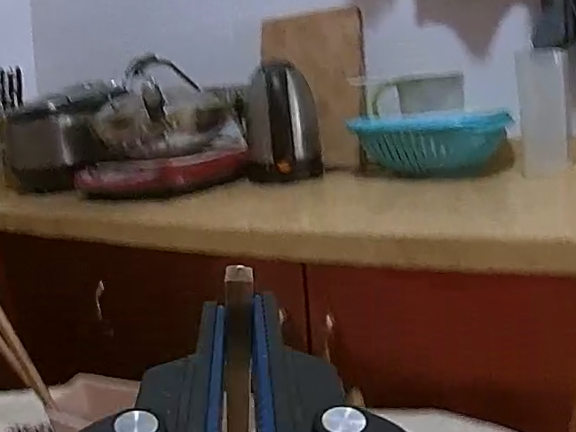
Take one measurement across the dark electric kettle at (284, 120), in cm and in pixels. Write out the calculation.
True size ≈ 13.5 cm
Opposite edges: (246, 122), (317, 119)
Size in the image = sqrt((317 - 246)^2 + (122 - 119)^2) = 71 px
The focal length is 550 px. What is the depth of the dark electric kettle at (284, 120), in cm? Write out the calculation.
Depth = focal length * true size / size in the image = 550 * 13.5 / 71 = 104.6 cm
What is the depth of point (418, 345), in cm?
62.0
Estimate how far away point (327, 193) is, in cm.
88.0
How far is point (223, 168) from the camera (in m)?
1.070
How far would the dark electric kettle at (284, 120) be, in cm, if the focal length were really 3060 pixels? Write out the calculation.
Depth = focal length * true size / size in the image = 3060 * 13.5 / 71 = 581.8 cm
